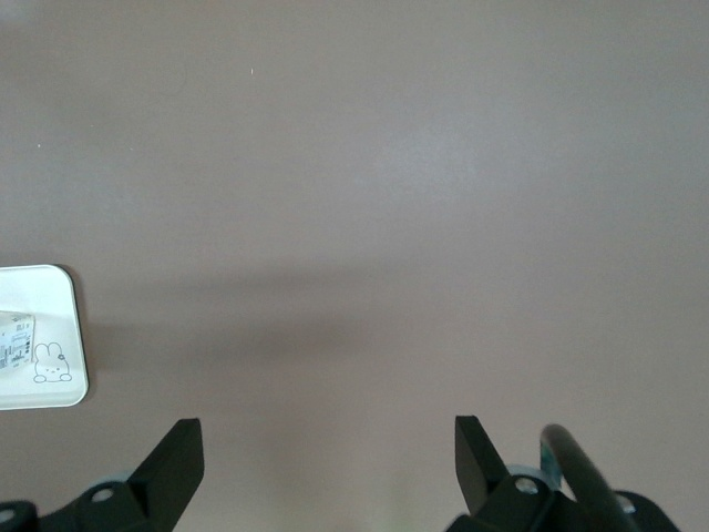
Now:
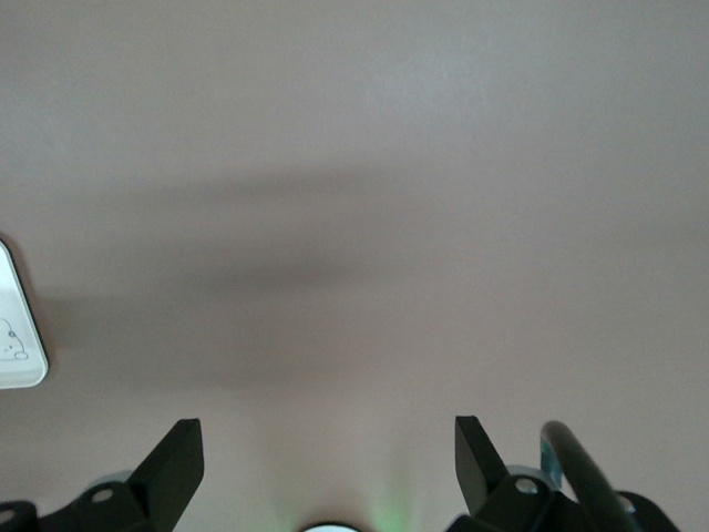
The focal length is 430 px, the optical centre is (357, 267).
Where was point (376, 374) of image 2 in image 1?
[380, 401]
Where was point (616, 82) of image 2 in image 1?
[572, 155]
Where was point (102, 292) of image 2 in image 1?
[145, 320]
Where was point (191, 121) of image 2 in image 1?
[234, 180]
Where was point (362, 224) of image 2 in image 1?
[370, 265]
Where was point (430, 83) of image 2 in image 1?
[425, 154]
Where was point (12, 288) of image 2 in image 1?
[70, 316]
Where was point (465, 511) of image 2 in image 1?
on the gripper
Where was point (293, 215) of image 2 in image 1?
[312, 257]
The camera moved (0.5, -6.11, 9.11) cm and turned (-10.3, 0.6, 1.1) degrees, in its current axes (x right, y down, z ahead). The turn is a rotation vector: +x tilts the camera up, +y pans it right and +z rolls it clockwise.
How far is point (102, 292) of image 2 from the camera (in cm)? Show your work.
Same point in image 1: (145, 320)
Lens distortion: small
With the camera's turn undone = (145, 320) rotated by (10.3, -0.6, -1.1) degrees = (141, 247)
Disparity in y = 247 − 292 = -45 px
Pixels from centre = 247 − 267 = -20 px
Depth = (focal length × move down − pixels from centre × move ahead) / disparity = (430 × (-6.11) − (-20) × 9.11) / (-45) = (-2627.3 − (-182.2)) / (-45) = -2445.1 / (-45) = 54.3 cm
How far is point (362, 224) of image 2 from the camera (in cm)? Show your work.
Same point in image 1: (370, 265)
Lens distortion: small
With the camera's turn undone = (370, 265) rotated by (10.3, -0.6, -1.1) degrees = (365, 187)
Disparity in y = 187 − 224 = -37 px
Pixels from centre = 187 − 267 = -80 px
Depth = (focal length × move down − pixels from centre × move ahead) / disparity = (430 × (-6.11) − (-80) × 9.11) / (-37) = (-2627.3 − (-728.8)) / (-37) = -1898.5 / (-37) = 51.3 cm
